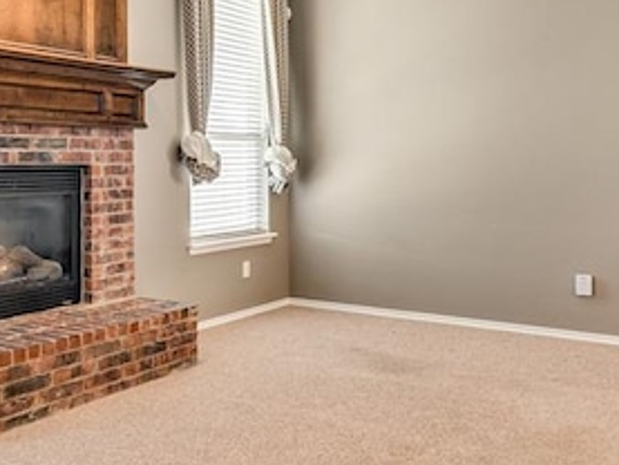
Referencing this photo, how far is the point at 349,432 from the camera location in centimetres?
329

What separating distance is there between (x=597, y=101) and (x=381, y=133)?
1.58 metres

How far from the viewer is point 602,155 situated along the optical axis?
478cm

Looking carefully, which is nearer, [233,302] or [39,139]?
[39,139]

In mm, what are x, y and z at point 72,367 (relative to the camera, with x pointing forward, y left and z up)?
(3632, 1094, -611)

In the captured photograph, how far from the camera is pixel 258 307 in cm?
581

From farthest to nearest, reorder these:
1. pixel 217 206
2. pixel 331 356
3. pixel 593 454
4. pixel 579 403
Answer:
pixel 217 206
pixel 331 356
pixel 579 403
pixel 593 454

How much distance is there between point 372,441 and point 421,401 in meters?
0.60

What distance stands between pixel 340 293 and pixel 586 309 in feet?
6.10

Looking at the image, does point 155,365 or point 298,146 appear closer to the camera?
point 155,365

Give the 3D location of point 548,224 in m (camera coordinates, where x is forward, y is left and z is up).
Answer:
(5.00, -1.60, 0.06)

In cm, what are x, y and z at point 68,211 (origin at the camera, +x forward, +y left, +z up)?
(435, 137, 14)

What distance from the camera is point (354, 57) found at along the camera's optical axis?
5.68 metres

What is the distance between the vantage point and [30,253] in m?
4.19

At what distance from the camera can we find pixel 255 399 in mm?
3752

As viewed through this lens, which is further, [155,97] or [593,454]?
[155,97]

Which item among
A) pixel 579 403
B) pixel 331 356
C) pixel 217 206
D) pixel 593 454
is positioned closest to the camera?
pixel 593 454

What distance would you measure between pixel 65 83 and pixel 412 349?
2.54m

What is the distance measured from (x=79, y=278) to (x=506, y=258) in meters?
2.77

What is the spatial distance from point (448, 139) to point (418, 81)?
48cm

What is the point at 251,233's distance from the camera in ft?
18.9

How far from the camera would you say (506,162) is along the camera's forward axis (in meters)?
5.13

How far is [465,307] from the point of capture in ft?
17.6
